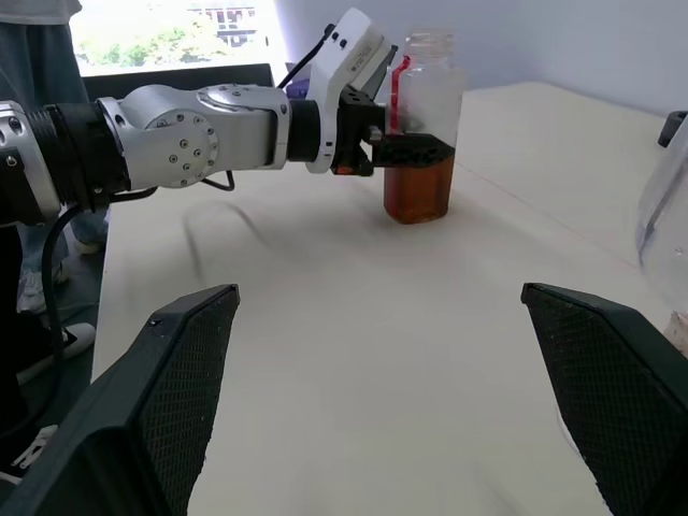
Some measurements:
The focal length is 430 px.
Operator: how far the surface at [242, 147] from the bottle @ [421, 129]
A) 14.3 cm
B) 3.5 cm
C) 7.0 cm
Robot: A
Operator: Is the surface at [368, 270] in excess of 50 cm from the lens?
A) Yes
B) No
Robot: B
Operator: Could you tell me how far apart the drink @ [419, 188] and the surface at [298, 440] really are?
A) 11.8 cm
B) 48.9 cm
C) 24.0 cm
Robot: C
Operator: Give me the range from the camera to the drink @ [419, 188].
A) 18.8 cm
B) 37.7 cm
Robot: B
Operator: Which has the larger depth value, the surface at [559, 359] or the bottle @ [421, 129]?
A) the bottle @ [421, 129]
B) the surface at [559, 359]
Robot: A
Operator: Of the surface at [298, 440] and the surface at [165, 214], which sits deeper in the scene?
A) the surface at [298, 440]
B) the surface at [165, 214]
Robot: B
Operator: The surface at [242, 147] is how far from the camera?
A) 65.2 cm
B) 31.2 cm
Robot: B
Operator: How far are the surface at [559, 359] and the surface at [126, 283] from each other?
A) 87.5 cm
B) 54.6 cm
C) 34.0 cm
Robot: C
